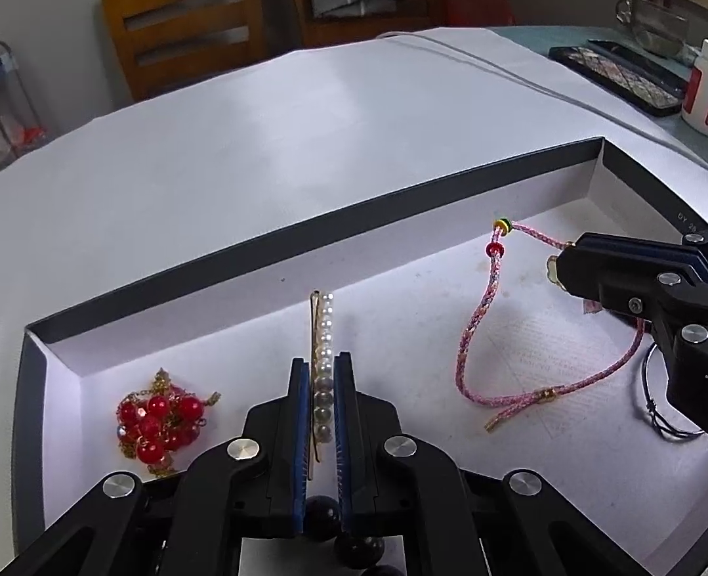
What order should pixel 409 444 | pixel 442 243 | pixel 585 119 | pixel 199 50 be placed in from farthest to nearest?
pixel 199 50
pixel 585 119
pixel 442 243
pixel 409 444

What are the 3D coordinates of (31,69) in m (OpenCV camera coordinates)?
(-0.855, -0.580, 0.701)

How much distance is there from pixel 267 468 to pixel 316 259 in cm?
9.8

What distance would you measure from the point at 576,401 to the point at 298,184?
185 mm

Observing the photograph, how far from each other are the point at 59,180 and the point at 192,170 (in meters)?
0.149

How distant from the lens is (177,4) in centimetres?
77.1

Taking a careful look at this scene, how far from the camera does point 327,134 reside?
10.52 inches

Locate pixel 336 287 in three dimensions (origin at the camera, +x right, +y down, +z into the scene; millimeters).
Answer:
(-7, 0, 173)

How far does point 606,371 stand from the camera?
0.138 meters

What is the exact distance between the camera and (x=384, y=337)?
158mm

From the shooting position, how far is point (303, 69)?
359 millimetres

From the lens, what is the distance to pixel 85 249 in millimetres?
211

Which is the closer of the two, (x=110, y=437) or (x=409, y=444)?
(x=409, y=444)

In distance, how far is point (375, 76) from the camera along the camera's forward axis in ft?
1.095

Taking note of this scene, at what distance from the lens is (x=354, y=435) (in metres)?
0.083

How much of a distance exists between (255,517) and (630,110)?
41.4 cm

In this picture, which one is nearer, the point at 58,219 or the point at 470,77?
the point at 58,219

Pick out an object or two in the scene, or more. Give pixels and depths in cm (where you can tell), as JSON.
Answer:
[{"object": "black bead bracelet", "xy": [370, 566]}, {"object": "red bead ornament", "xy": [157, 421], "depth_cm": 11.6}, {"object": "shallow box lid", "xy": [324, 224], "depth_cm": 15.0}, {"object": "box floor", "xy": [481, 323], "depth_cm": 15.9}, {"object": "pearl hair clip", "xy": [325, 336], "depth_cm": 13.8}]
